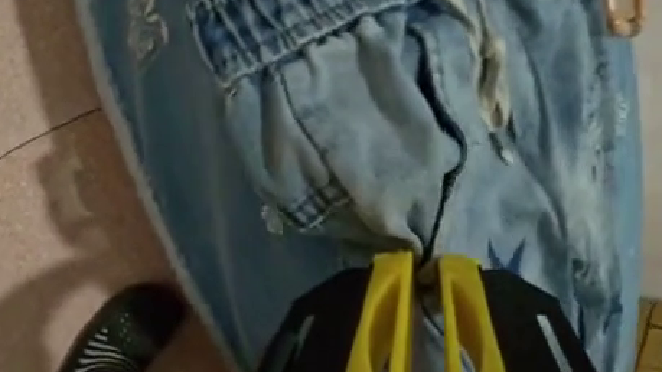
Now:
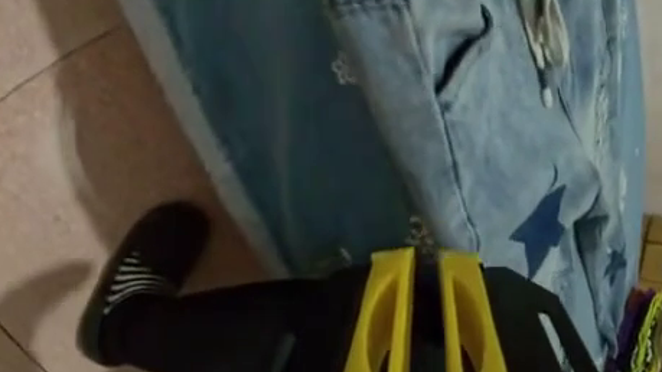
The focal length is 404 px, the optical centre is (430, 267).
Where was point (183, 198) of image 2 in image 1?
[158, 280]
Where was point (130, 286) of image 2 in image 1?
[96, 362]
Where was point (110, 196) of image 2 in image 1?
[87, 270]
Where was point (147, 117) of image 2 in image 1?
[128, 196]
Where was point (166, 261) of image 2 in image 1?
[133, 343]
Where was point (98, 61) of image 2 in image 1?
[83, 135]
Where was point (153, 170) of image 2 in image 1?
[130, 249]
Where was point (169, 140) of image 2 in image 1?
[148, 221]
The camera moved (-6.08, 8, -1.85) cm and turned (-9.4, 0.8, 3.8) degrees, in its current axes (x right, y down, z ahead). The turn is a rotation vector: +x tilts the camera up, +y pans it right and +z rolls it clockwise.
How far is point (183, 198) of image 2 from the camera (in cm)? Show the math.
Match in image 1: (158, 280)
Lens distortion: too large to triangulate
Depth by eye ≈ 68.4 cm
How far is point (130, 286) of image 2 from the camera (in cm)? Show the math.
Match in image 1: (96, 362)
Lens distortion: too large to triangulate
Depth by eye ≈ 57.2 cm
